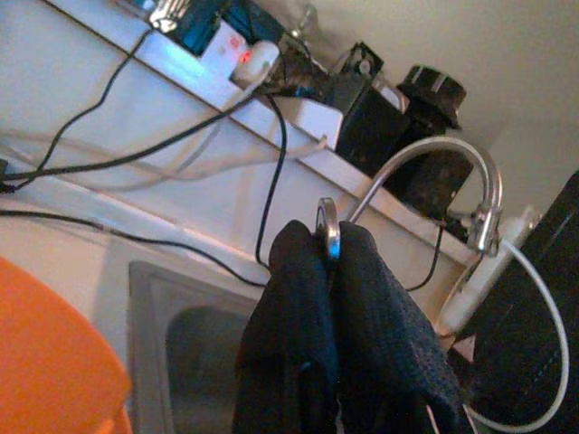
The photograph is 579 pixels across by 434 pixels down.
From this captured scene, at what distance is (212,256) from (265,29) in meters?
0.328

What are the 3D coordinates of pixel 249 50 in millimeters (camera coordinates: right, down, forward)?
(-55, -223, 484)

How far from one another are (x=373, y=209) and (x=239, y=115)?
305 mm

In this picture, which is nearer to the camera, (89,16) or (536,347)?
(89,16)

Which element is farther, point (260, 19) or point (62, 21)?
point (260, 19)

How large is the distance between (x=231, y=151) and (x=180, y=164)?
0.069 m

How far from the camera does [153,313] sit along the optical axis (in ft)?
1.211

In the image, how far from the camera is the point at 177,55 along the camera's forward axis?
1.350 ft

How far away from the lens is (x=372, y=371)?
0.192 ft

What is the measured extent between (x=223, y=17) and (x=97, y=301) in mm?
384

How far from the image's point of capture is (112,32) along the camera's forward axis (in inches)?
15.12

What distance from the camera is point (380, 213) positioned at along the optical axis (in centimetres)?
65.5

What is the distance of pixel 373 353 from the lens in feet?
0.194

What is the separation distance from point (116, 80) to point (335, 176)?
31.9 centimetres

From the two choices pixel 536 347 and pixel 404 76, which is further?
pixel 404 76

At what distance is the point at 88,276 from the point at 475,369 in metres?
0.621

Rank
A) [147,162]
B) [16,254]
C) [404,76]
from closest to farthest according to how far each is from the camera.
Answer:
[16,254]
[147,162]
[404,76]

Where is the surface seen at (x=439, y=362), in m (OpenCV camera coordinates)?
(0.025, 0.024, 0.061)

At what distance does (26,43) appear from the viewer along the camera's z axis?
1.220 ft

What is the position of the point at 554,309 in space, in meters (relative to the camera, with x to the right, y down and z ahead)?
(0.337, 0.118, 0.463)

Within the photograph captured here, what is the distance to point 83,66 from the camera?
15.59 inches

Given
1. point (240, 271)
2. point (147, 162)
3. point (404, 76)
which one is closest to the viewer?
point (147, 162)

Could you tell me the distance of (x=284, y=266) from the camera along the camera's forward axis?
0.076 metres
